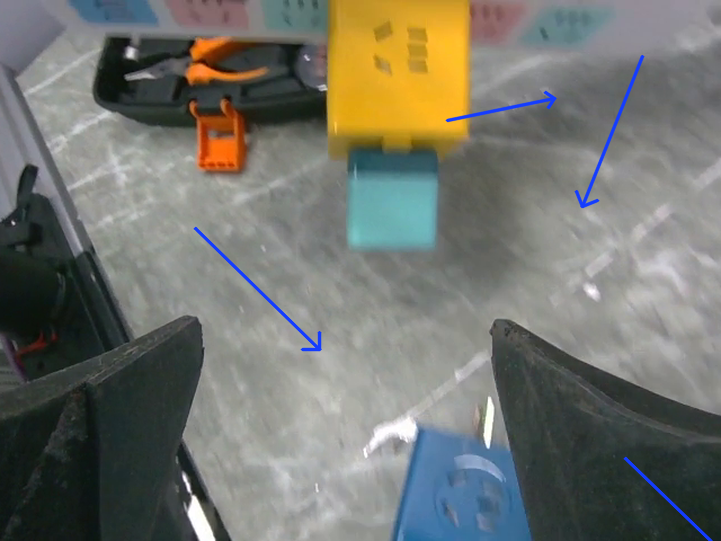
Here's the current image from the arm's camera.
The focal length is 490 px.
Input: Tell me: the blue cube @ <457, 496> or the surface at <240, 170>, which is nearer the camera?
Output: the blue cube @ <457, 496>
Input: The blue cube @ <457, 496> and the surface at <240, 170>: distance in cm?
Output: ~26.8 cm
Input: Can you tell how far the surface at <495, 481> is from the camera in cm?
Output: ~19.9 cm
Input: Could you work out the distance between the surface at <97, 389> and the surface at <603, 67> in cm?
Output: ~31.5 cm
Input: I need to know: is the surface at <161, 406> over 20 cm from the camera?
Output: no
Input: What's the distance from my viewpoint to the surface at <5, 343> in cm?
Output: ~38.3 cm
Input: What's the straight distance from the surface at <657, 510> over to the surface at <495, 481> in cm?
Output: ~14.6 cm
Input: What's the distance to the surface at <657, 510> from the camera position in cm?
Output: ~6.4 cm
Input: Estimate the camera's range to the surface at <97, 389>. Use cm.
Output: ~9.2 cm
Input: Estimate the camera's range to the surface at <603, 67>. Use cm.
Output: ~29.1 cm
